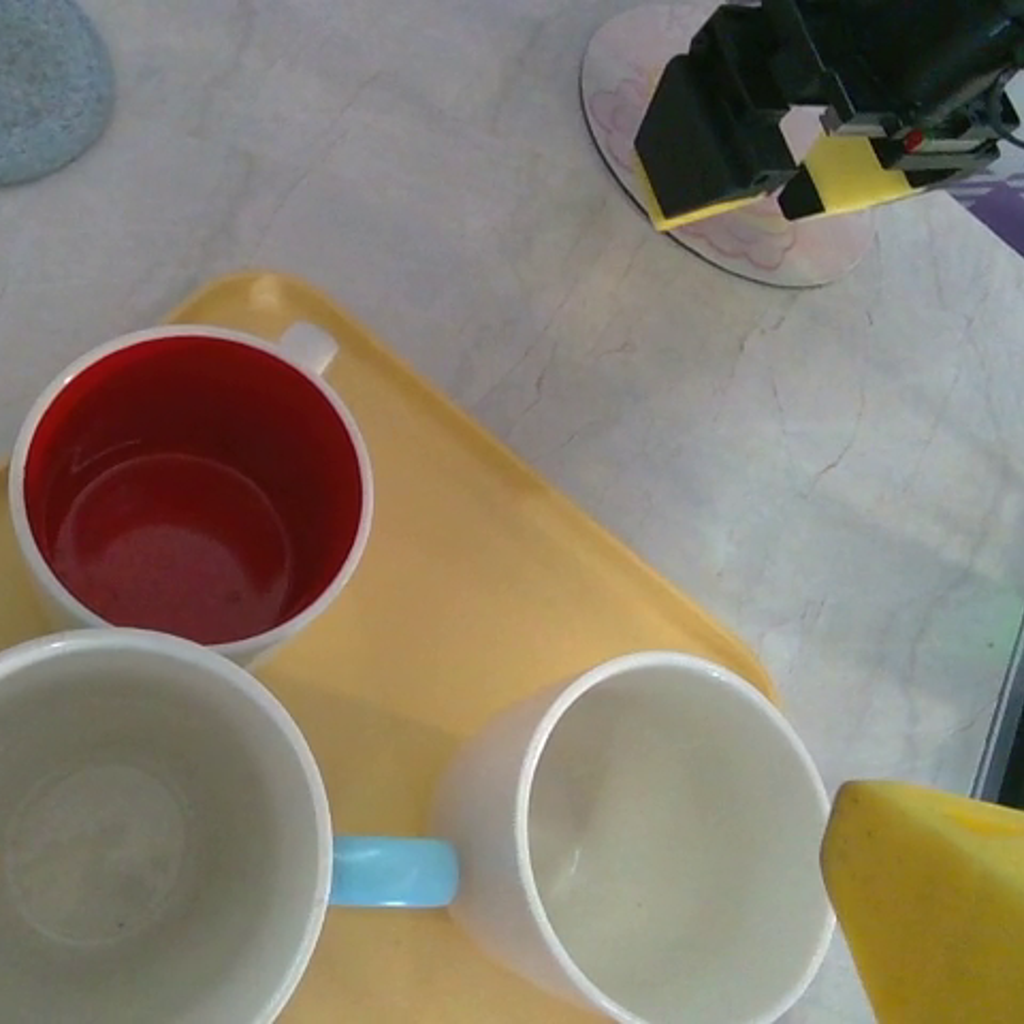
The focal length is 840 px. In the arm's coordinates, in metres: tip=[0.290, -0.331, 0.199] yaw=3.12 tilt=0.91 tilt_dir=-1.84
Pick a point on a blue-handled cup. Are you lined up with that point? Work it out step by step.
Blue-handled cup: at (92, 835)
Spot straight below the gripper: (263, 855)
Offset right in the picture ≈ -0.036 m
Offset up in the picture ≈ 0.007 m
Picture right, in the arm's axes = (cos(yaw), sin(yaw)) = (cos(3.12), sin(3.12)) = (-1.000, 0.022)
Picture up, in the arm's axes = (-sin(yaw), cos(yaw)) = (-0.022, -1.000)
Move = offset right × picture right + offset up × picture up = -0.036 × (-1.000, 0.022) + 0.007 × (-0.022, -1.000) = (0.036, -0.008) m
Target = tip + move = (0.290, -0.331) + (0.036, -0.008) = (0.326, -0.339) m
Length of the move = √(0.036² + (-0.008)²) = 0.037 m
Lined up (within 0.02 m)? 0.037 ≥ 0.02, so no
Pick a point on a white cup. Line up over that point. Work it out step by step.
White cup: at (656, 843)
Spot straight below the gripper: (263, 855)
Offset right in the picture ≈ 0.123 m
Offset up in the picture ≈ 0.006 m
Picture right, in the arm's axes = (cos(yaw), sin(yaw)) = (cos(3.12), sin(3.12)) = (-1.000, 0.022)
Picture up, in the arm's axes = (-sin(yaw), cos(yaw)) = (-0.022, -1.000)
Move = offset right × picture right + offset up × picture up = 0.123 × (-1.000, 0.022) + 0.006 × (-0.022, -1.000) = (-0.123, -0.003) m
Target = tip + move = (0.290, -0.331) + (-0.123, -0.003) = (0.167, -0.334) m
Length of the move = √((-0.123)² + (-0.003)²) = 0.123 m
Lined up before moving (within 0.02 m)? 0.123 ≥ 0.02, so no
